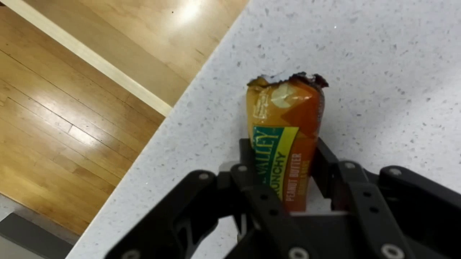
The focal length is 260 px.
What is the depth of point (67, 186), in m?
1.290
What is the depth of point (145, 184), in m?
0.206
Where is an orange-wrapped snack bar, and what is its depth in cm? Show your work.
Position in the image: (285, 103)
Endpoints: (249, 133), (316, 145)
Size in the image = √((316 - 249)² + (145 - 133)²) = 68 px
Physical size ≈ 3.8 cm
Depth = focal length · physical size / size in the image = 260 · 3.8 / 68 = 14.5 cm
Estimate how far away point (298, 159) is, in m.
0.147
